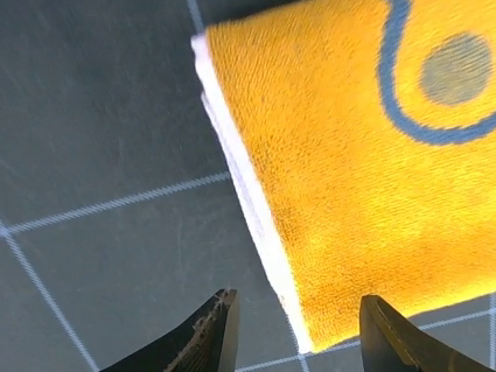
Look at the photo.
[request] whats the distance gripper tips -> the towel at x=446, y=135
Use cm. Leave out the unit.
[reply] 8
